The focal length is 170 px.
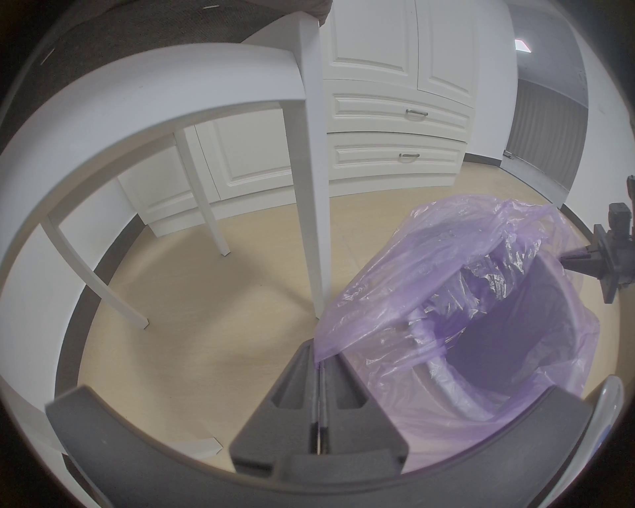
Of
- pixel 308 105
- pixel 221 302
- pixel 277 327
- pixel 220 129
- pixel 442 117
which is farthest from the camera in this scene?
pixel 442 117

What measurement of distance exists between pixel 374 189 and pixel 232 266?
660 mm

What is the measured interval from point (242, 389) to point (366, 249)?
1.452 feet

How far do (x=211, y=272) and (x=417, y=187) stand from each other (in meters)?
0.96

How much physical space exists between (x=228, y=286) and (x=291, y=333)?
215 mm

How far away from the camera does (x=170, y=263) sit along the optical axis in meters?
0.49

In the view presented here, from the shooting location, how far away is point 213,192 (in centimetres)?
56.3

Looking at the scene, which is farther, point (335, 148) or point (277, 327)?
point (335, 148)

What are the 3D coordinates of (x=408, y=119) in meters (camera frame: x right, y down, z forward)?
(0.352, -0.526, 0.505)

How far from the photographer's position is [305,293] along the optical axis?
386mm

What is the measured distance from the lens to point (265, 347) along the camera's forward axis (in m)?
0.30

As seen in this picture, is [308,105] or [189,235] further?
[189,235]

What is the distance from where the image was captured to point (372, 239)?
0.51 m

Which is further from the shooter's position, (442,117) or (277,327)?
(442,117)

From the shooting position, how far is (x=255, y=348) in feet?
0.98

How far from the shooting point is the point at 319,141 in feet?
0.39

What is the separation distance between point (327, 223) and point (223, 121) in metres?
0.54

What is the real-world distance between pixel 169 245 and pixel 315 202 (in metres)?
0.73

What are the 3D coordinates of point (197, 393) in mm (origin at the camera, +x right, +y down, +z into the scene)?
(-230, 266, 228)

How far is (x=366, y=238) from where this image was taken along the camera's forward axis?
0.51 metres

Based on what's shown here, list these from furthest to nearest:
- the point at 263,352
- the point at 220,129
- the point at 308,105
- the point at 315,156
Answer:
the point at 220,129, the point at 263,352, the point at 315,156, the point at 308,105

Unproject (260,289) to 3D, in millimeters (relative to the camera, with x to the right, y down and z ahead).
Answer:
(-139, 83, 401)

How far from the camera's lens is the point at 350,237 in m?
0.52
